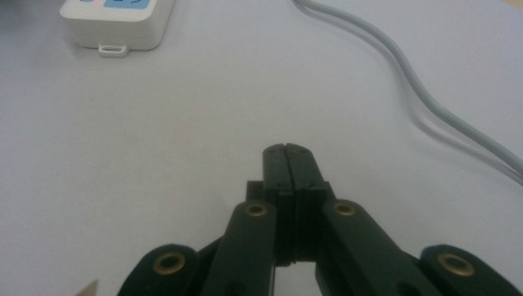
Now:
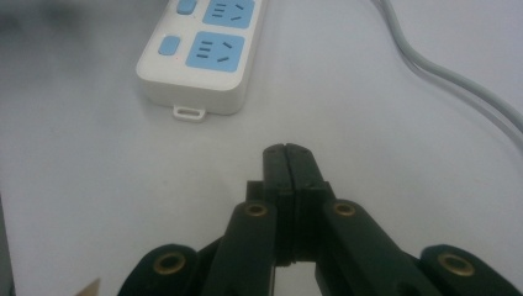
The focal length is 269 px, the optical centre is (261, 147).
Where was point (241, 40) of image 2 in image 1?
out of view
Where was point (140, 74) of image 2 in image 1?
[62, 14]
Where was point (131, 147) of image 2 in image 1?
[61, 79]
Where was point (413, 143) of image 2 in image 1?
[304, 59]
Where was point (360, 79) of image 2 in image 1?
[262, 20]
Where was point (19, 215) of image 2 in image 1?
out of view
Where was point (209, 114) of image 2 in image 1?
[131, 50]
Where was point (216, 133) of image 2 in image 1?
[137, 64]
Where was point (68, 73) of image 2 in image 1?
[0, 30]
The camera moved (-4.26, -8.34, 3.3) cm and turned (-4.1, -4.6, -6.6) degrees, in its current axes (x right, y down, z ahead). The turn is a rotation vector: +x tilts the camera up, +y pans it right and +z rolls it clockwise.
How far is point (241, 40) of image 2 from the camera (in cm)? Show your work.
Same point in image 1: out of view, so can't triangulate
Estimated depth ~ 18.6 cm
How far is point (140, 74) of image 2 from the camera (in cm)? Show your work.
Same point in image 1: (62, 14)
Lens distortion: small
Without the rotation = (62, 14) rotated by (4.1, 4.6, 6.6) degrees = (103, -24)
Disparity in y = -24 - 74 = -98 px
Pixels from centre = -24 - 147 = -171 px
Depth = (focal length * move down - pixels from centre * move ahead) / disparity = (269 * (-8.34) - (-171) * 3.3) / (-98) = (-2243.46 - (-564.3)) / (-98) = -1679.16 / (-98) = 17.1 cm
